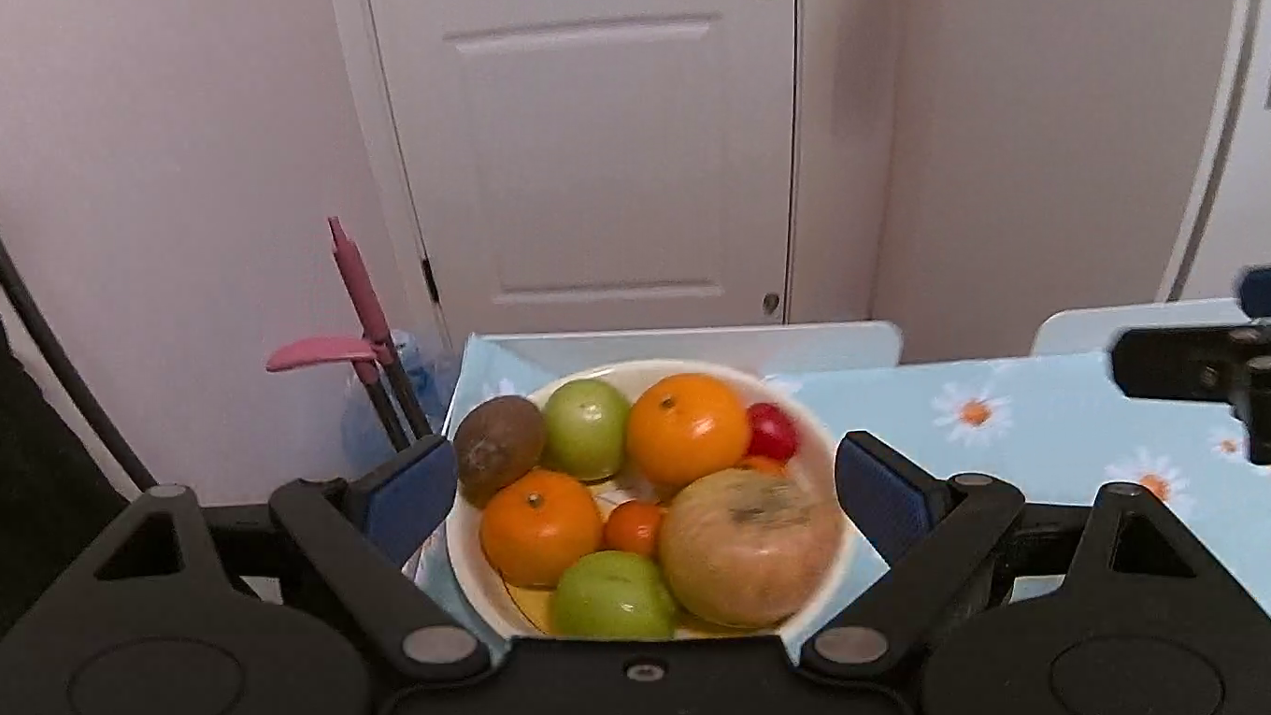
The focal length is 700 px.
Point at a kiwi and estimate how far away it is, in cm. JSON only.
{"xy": [499, 450], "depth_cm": 30.3}
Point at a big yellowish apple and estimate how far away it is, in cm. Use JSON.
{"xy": [745, 545], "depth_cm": 25.8}
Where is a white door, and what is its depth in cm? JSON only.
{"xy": [579, 15], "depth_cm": 113.9}
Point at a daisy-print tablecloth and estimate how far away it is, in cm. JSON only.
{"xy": [1072, 455], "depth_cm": 35.8}
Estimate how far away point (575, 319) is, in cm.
152.0
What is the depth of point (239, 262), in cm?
84.8
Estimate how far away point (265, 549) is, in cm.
8.6
